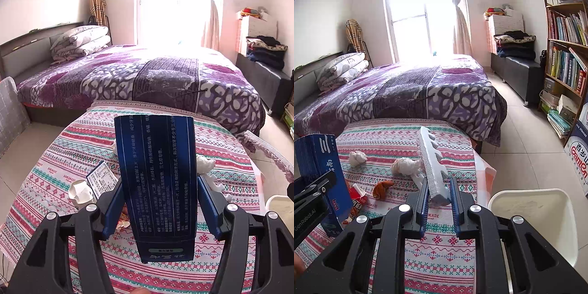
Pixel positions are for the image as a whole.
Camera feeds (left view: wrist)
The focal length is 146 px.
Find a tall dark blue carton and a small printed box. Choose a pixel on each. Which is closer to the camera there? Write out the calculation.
Tall dark blue carton: pixel (158, 183), depth ≈ 10.0 cm
Small printed box: pixel (102, 178), depth ≈ 26.2 cm
Comparison: 10.0 < 26.2
Closer: tall dark blue carton
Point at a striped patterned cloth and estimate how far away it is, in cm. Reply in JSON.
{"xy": [54, 167], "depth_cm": 31.1}
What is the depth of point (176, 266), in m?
0.177
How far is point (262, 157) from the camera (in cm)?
69.3
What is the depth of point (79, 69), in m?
0.701
